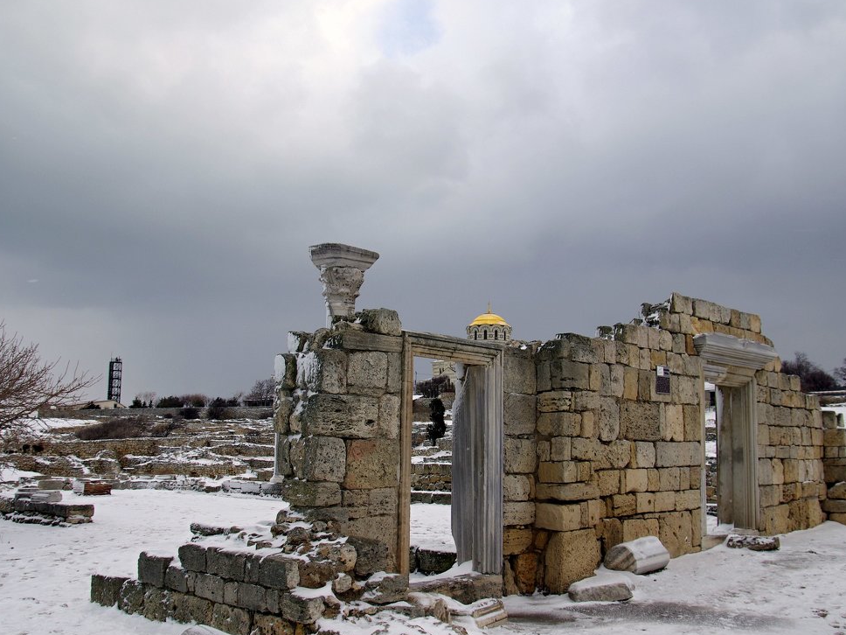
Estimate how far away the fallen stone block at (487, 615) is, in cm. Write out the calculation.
Endpoints: (470, 613), (507, 613)
True size ≈ 33.0 cm
Size in pixels = 507 - 470 = 37 px
Focal length ≈ 740 px
Depth = focal length · true size / size in pixels = 740 · 33.0 / 37 = 660.0 cm
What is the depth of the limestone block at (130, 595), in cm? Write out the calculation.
Endpoints: (131, 579), (131, 614)
True size ≈ 33.3 cm
Size in pixels = 614 - 579 = 35 px
Depth = focal length · true size / size in pixels = 740 · 33.3 / 35 = 704.1 cm
